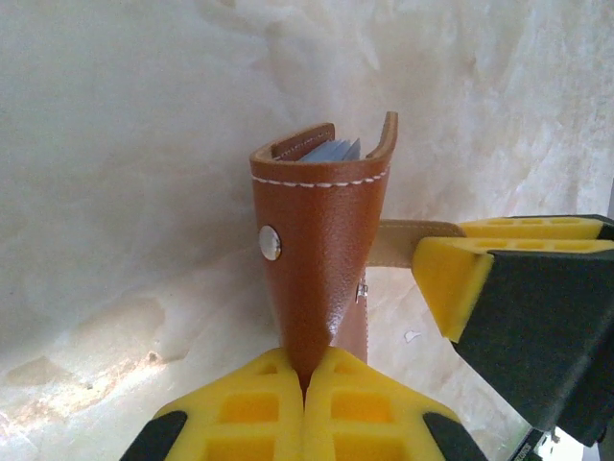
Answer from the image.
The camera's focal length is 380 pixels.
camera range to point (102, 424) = 10.9 cm.
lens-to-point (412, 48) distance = 17.1 cm.
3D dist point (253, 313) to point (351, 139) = 8.0 cm.
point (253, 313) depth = 13.8 cm.
